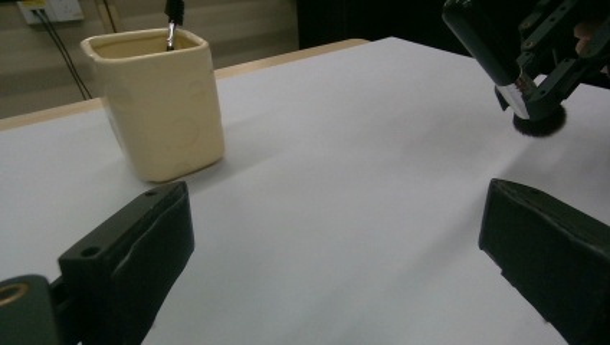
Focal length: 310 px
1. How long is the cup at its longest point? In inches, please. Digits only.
5.1
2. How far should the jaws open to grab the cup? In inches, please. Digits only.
3.3
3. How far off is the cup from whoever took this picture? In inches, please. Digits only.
8.8
